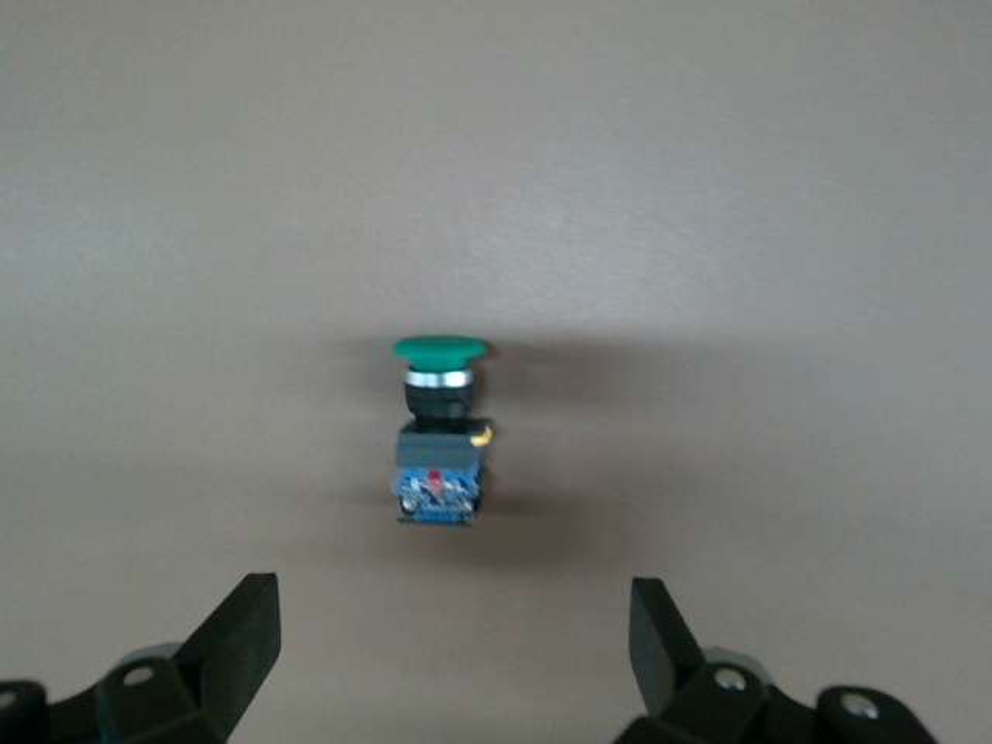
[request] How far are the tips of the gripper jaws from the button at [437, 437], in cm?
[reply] The fingertips are 9.4 cm from the button at [437, 437].
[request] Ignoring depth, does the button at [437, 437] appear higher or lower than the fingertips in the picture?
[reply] The button at [437, 437] is higher in the picture.
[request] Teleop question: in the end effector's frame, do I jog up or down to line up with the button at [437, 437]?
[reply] To aim directly at the button at [437, 437], the end effector must shift, in its own frame, up.
